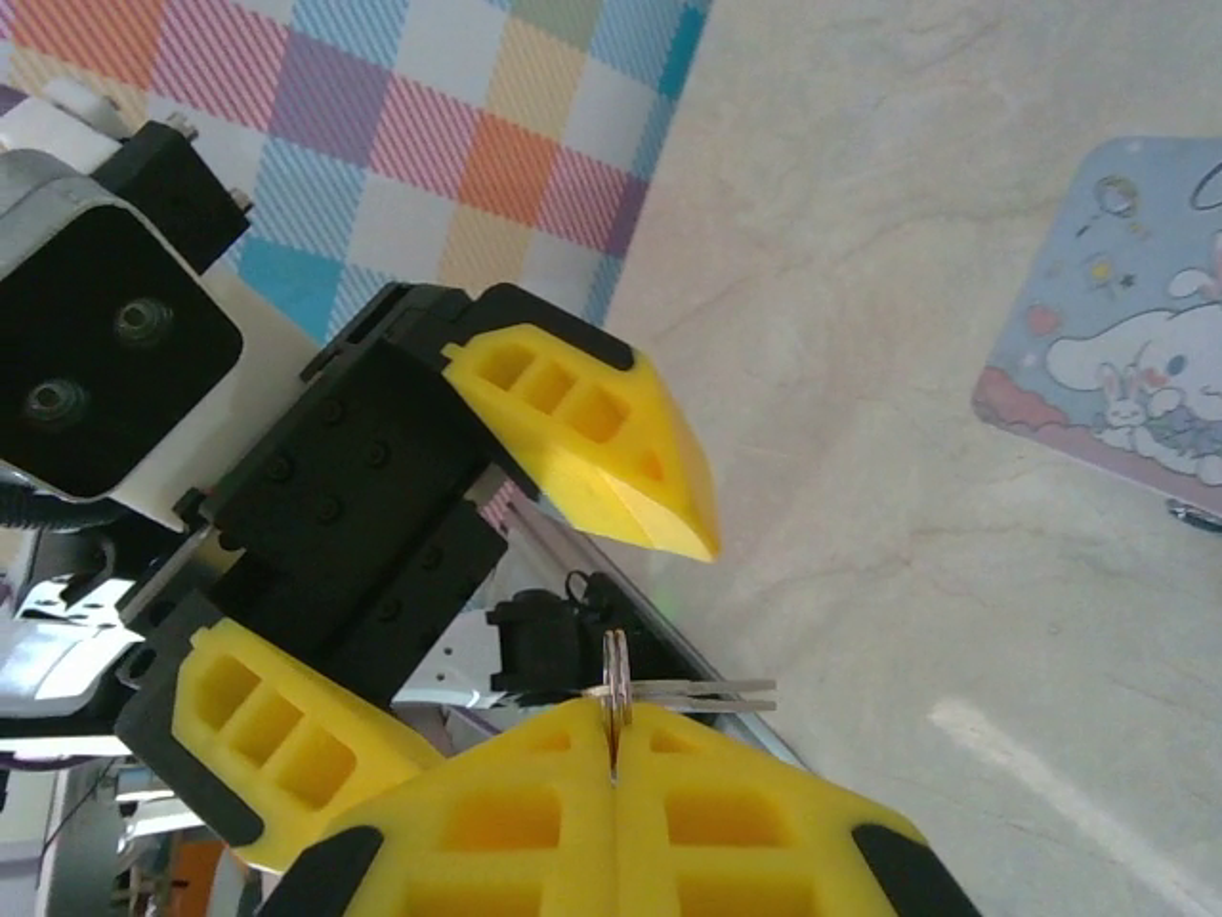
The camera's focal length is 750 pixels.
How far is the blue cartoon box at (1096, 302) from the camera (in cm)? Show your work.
True size: about 13.6 cm
Endpoints: (1096, 148), (1096, 465)
Apparent size = 465 - 148 = 317 px
Depth = focal length * true size / apparent size = 750 * 13.6 / 317 = 32.2 cm
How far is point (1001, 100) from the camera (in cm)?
44.0
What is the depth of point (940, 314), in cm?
45.3
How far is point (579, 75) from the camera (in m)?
0.752
